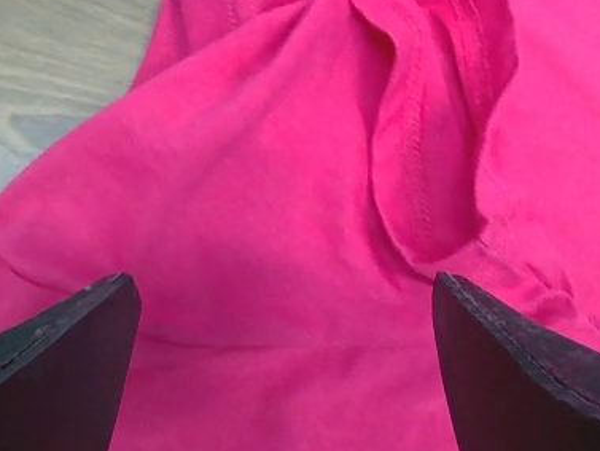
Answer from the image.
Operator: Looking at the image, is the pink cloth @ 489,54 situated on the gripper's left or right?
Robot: Right.
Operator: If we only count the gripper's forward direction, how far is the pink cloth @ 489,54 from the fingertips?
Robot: 0.103 m.
